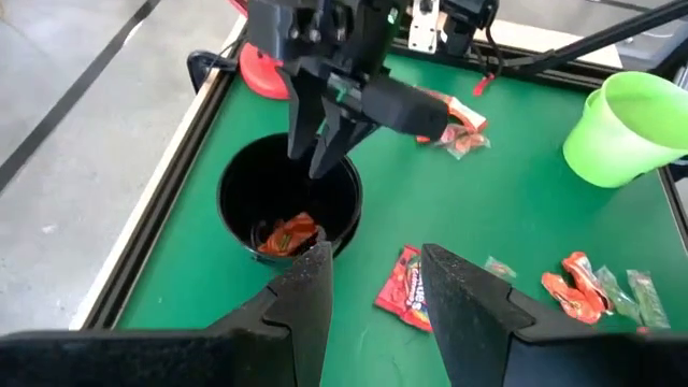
I want a half-size crop that includes the orange-red candy wrapper at pixel x=582, y=310. Which half do I discard, right or left?
left
Would a robot be mistaken if it reported that the black cup at pixel x=269, y=191 appears right of the orange-red candy wrapper at pixel x=582, y=310 in the camera image?
yes
